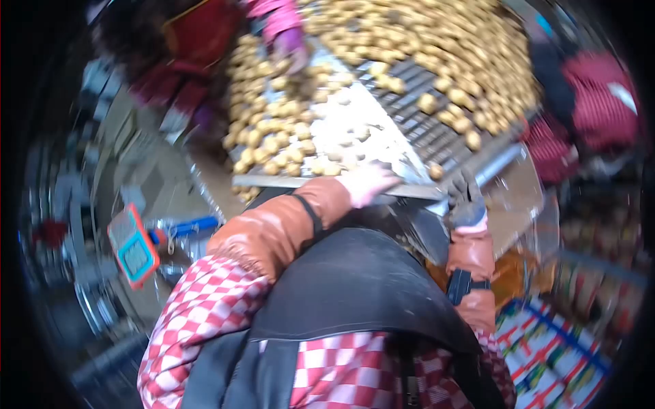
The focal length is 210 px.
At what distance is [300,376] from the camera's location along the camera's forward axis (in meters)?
0.108

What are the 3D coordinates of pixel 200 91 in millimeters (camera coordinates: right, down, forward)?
(-464, -375, 500)

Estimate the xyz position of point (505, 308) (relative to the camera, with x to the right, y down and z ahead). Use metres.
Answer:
(1.377, 0.873, 1.183)

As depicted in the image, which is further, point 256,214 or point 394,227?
point 394,227

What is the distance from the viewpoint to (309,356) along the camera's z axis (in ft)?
0.408

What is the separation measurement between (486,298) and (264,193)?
685 millimetres

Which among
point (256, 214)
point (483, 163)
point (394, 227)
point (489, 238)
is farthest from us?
point (394, 227)

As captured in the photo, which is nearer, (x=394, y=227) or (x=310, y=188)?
(x=310, y=188)

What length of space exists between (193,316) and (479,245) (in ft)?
1.499

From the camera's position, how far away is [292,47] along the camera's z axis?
1.253ft

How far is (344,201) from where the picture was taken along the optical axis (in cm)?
43.0

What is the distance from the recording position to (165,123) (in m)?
1.119

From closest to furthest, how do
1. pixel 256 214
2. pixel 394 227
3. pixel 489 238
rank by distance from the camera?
pixel 256 214 < pixel 489 238 < pixel 394 227

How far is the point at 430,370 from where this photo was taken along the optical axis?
0.389 ft

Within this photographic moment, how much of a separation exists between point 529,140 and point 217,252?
1043 millimetres

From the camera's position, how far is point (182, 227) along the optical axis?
68.2 cm

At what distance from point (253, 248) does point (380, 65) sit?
0.570m

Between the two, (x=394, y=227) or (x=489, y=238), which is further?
(x=394, y=227)

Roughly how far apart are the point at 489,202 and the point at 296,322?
2.832 feet

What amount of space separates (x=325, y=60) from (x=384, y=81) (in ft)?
0.638

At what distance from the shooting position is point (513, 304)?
1.193 metres

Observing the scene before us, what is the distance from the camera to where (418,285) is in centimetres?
23.0

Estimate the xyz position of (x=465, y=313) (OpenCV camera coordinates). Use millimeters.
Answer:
(231, 201, 300)
